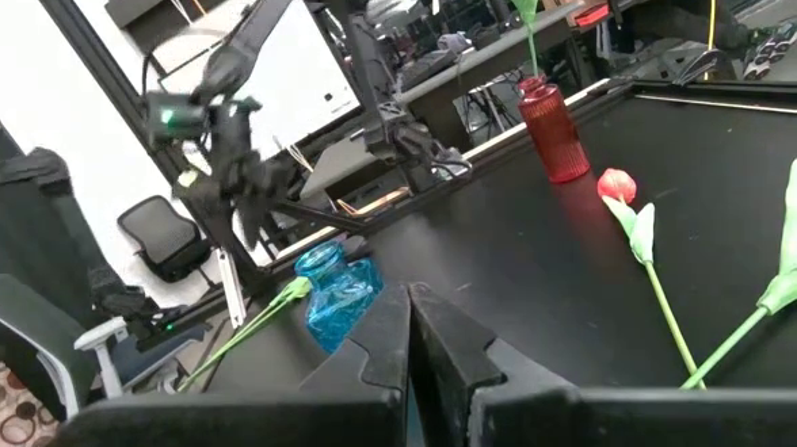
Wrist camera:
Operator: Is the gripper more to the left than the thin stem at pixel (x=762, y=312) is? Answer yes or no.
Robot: yes
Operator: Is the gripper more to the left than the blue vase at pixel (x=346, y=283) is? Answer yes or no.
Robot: no
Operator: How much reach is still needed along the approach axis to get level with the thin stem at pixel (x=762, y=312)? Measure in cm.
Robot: around 12.8 cm
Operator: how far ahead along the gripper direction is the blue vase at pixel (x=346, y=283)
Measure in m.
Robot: around 0.245 m
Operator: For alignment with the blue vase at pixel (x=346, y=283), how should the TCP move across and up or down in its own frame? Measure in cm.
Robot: 3.3 cm to the left, then 12.5 cm down
